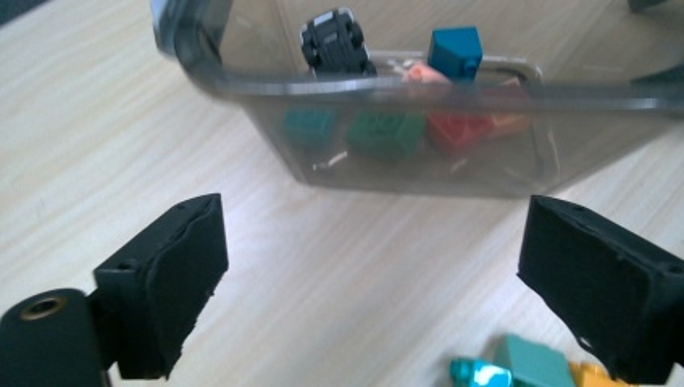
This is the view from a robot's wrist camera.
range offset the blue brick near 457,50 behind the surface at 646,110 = 13.0 cm
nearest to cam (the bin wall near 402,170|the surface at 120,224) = the bin wall near 402,170
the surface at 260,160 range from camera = 26.4 cm
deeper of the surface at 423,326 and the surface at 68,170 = the surface at 68,170
